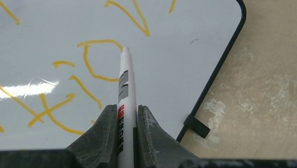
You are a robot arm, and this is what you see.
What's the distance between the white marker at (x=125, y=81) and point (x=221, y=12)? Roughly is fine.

Just about 18 centimeters.

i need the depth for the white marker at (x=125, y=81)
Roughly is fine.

The white marker at (x=125, y=81) sits about 15 centimeters away.

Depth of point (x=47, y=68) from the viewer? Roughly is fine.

25 centimeters, roughly.

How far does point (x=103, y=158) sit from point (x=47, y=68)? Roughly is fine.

It comes to 20 centimeters.

